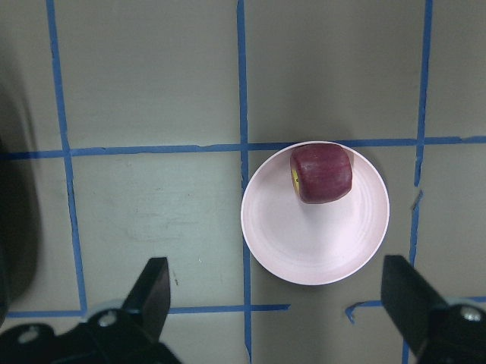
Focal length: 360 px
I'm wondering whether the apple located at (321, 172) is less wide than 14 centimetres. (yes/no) Yes
